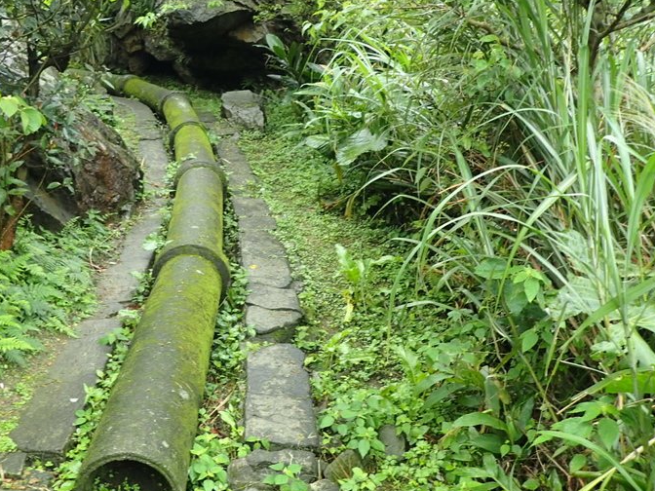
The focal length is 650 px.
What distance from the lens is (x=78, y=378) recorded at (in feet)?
9.60

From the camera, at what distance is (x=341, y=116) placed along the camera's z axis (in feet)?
15.8

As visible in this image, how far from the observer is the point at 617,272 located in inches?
75.8

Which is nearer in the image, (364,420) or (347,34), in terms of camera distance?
(364,420)

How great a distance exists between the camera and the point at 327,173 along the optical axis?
214 inches

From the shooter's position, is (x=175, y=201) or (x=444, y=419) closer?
(x=444, y=419)

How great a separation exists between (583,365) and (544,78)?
4.33 ft

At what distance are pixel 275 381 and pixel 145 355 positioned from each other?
25.0 inches

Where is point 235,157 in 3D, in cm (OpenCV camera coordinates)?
(-89, -85, 623)

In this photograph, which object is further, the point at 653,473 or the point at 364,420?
the point at 364,420

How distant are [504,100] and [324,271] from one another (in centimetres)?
148

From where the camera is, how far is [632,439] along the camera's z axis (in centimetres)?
198

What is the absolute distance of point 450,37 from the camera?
3487 mm

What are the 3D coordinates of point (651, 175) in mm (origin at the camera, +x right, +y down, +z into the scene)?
(878, -190, 1888)

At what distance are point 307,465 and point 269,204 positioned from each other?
9.39ft

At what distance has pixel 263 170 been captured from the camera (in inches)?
234

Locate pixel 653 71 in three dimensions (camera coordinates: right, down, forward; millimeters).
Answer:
(1457, -784, 3115)

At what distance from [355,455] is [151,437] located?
0.81 meters

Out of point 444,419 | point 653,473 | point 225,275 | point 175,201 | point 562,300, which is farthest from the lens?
point 175,201

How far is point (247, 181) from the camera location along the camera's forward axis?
18.4ft

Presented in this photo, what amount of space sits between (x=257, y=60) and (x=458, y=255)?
6.18m

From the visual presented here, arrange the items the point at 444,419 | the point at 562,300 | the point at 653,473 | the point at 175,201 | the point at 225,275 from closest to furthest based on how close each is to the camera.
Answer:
the point at 653,473 < the point at 562,300 < the point at 444,419 < the point at 225,275 < the point at 175,201

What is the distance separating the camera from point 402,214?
4502mm
